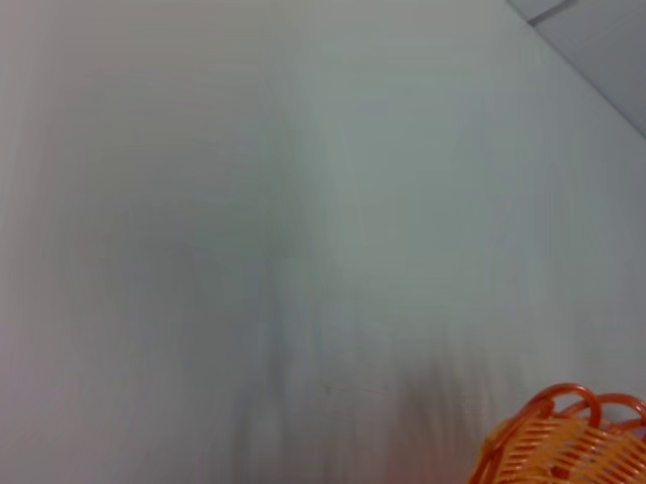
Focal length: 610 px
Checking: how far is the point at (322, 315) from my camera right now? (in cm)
21.3 cm.
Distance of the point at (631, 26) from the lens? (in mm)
486 mm.
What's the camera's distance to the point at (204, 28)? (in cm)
21.5 cm.
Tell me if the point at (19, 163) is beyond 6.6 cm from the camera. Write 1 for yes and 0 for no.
1
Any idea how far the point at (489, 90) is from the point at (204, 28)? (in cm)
22.1 cm.
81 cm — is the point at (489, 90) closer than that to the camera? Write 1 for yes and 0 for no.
1
